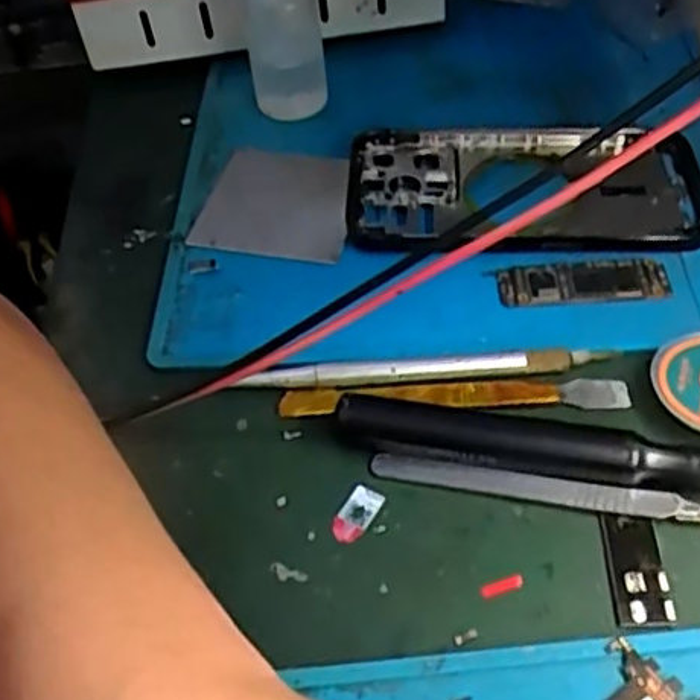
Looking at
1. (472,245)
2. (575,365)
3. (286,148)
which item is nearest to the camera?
(472,245)

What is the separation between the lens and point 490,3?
470mm

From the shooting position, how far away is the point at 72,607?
0.18 m

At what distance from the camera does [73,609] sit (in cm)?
18.5

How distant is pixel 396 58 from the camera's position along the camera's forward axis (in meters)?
0.44

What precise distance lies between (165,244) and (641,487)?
0.21m

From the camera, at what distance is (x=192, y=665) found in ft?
0.58

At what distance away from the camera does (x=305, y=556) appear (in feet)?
0.90

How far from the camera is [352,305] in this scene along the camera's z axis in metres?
0.27

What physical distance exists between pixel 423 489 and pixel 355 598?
0.04m

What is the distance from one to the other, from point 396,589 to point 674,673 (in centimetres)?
8.1

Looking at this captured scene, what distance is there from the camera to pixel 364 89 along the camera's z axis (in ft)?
1.41

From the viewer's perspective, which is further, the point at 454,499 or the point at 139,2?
the point at 139,2

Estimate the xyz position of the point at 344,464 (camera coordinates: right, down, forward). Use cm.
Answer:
(-0.2, 3.8, 29.0)

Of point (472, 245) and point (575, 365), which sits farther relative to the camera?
point (575, 365)

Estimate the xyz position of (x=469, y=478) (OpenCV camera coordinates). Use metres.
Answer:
(0.039, 0.042, 0.282)

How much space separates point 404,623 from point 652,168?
0.22 meters

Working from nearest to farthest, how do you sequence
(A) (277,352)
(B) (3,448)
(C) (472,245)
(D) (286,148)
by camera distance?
(B) (3,448), (C) (472,245), (A) (277,352), (D) (286,148)

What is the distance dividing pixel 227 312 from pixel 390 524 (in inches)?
4.41

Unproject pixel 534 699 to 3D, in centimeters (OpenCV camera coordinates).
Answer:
(5.0, 9.4, 23.5)

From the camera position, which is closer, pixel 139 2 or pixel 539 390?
pixel 539 390

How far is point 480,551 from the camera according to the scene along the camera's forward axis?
26.9 centimetres
